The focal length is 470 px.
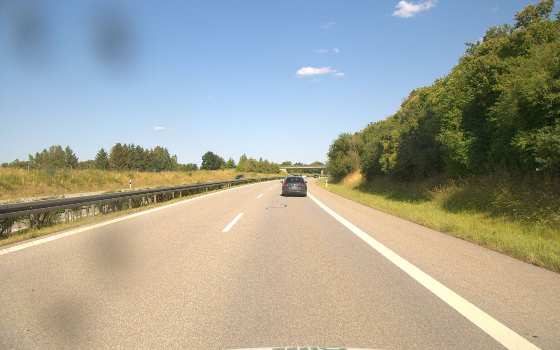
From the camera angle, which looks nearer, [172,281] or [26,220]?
[172,281]

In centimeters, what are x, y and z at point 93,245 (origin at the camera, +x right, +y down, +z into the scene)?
(-395, 143, 972)

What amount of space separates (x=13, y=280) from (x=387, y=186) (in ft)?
116

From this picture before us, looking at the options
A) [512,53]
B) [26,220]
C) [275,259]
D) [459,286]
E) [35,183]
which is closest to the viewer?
[459,286]

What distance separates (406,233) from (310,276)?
6.21 meters

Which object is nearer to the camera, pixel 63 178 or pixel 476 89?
pixel 476 89

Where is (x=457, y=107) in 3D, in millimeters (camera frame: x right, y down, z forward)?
(8868, -3165, 24114)

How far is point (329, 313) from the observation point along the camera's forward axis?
516 centimetres

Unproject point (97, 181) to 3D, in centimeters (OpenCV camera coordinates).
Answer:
(-2366, 109, 5954)

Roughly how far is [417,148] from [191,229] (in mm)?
22813

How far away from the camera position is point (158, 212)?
17850 millimetres

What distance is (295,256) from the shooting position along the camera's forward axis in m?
8.82

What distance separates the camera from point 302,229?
43.0 feet

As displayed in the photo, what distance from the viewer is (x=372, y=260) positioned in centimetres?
860

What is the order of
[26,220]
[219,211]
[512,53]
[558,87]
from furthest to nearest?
[512,53], [219,211], [558,87], [26,220]

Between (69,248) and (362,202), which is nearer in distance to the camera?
(69,248)

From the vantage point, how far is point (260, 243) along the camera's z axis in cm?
1036

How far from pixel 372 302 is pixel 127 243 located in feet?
20.5

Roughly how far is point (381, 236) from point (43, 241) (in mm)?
7811

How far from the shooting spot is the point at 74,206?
1389 centimetres

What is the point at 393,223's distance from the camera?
49.7 feet

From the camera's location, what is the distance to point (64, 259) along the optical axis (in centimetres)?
813

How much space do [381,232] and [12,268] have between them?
869 cm
